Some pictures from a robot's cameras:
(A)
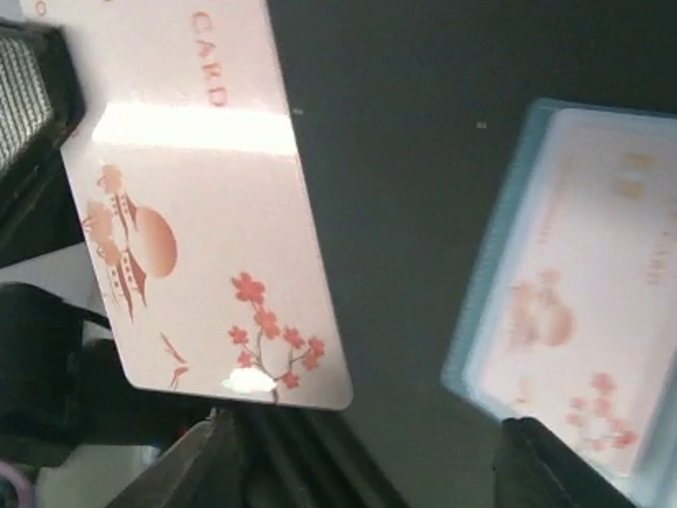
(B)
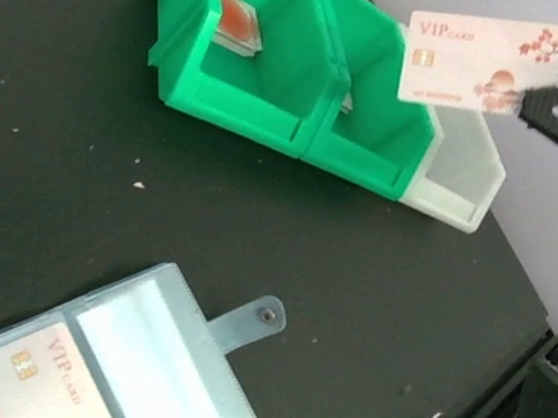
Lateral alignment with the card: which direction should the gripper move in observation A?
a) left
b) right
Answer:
a
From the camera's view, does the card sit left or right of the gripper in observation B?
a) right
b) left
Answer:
a
